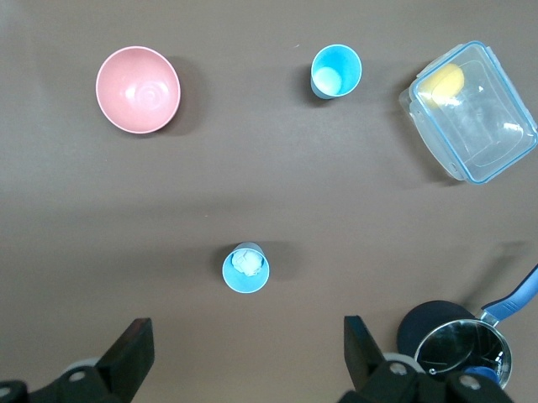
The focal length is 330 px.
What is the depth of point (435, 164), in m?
0.587
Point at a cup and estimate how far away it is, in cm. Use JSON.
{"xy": [337, 66], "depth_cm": 54.8}
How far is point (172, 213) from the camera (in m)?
0.594
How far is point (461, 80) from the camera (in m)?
0.509
